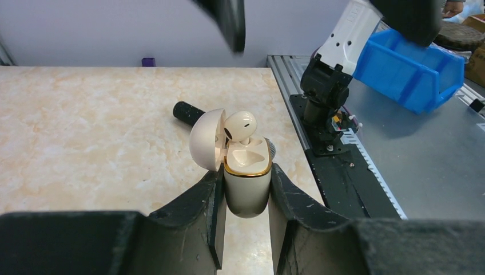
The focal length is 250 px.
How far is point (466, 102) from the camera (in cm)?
68.2
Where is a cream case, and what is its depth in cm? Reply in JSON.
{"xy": [243, 153], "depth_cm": 12.0}
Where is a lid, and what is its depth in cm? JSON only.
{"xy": [207, 136], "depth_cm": 10.7}
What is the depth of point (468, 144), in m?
0.557
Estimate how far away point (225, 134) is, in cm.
12.7
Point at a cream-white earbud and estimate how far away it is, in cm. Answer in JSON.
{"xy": [239, 123], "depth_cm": 12.6}
